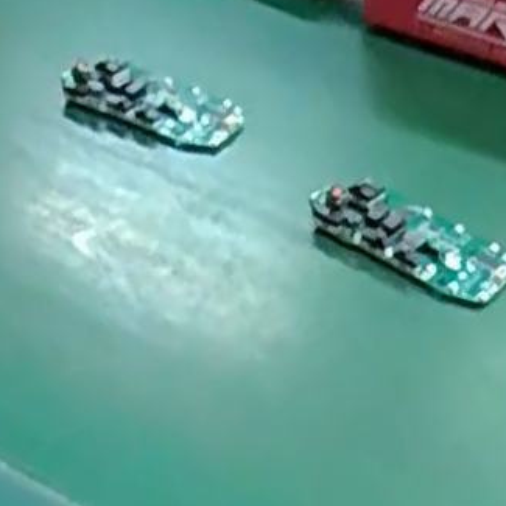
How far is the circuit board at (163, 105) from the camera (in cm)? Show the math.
Edges: (62, 73), (237, 138)
Real size ~ 9.7 cm
Apparent size = sqrt((237 - 62)**2 + (138 - 73)**2) = 187 px
Focal length ~ 1130 px
Distance = focal length * real size / apparent size = 1130 * 9.7 / 187 = 58.6 cm
